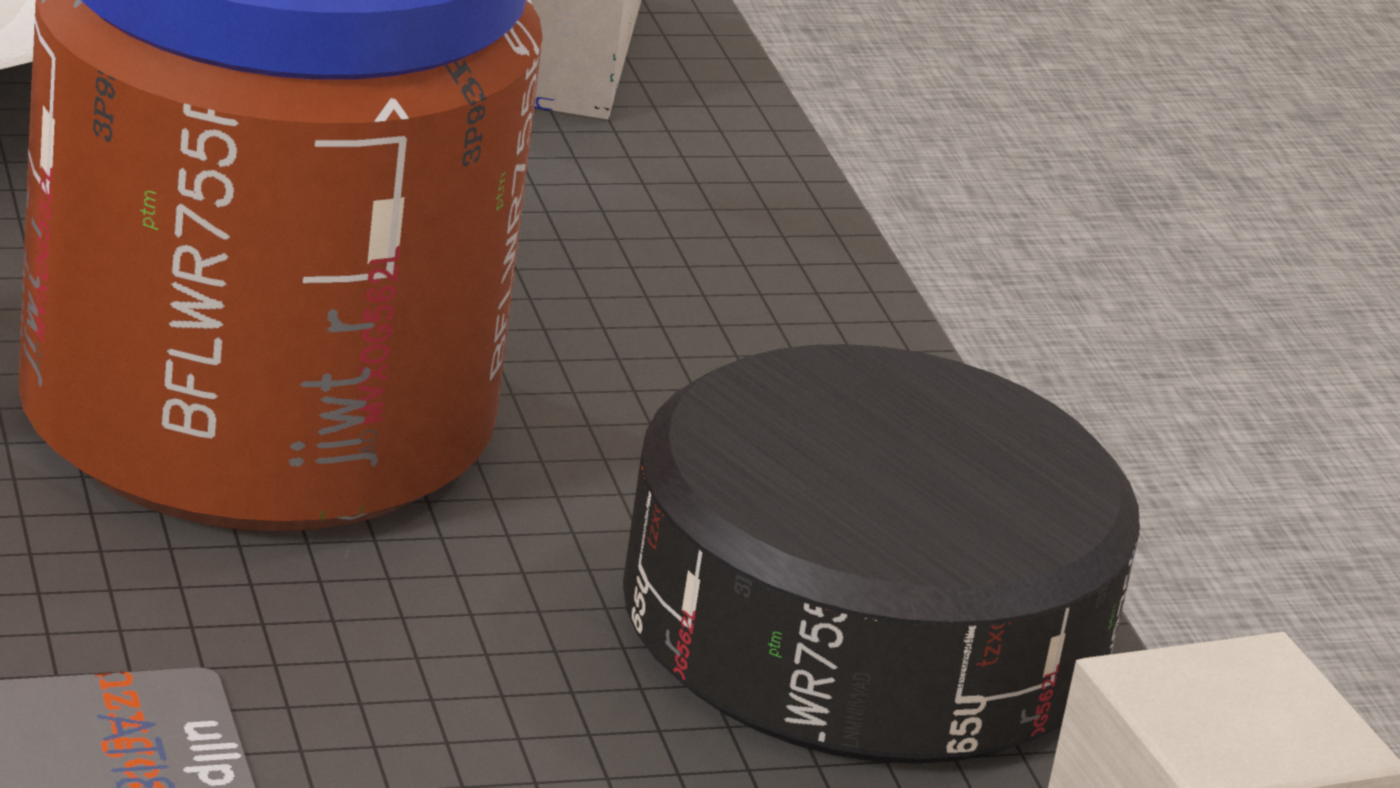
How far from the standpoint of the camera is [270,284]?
61.2 centimetres

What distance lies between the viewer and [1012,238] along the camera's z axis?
2627 millimetres

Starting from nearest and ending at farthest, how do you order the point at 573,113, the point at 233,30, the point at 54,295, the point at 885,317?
the point at 233,30 < the point at 54,295 < the point at 885,317 < the point at 573,113

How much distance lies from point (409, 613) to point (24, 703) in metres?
0.07

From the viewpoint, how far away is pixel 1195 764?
55.3 centimetres

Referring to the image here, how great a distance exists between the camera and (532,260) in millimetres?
741

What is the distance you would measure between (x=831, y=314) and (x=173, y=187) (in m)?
0.17

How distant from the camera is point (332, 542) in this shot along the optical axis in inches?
25.33

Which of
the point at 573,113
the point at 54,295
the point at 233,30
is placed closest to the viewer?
the point at 233,30

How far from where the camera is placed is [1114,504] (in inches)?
24.42

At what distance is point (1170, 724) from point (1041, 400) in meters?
0.10

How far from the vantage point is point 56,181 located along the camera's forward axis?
62.3cm

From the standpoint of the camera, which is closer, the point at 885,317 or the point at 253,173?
the point at 253,173

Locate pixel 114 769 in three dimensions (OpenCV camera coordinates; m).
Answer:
(-0.091, 0.059, 0.578)

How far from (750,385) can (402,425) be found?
2.37 inches

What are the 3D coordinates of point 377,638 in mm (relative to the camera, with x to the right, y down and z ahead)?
(-54, 41, 620)

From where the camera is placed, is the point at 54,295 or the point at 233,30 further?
the point at 54,295

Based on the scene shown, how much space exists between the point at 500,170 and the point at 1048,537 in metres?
0.11

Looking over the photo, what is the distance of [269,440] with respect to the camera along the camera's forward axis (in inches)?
24.70

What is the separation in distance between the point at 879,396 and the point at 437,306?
7.8 centimetres

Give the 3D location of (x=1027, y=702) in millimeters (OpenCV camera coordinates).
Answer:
(54, 50, 606)

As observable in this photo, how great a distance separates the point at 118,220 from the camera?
0.61 meters
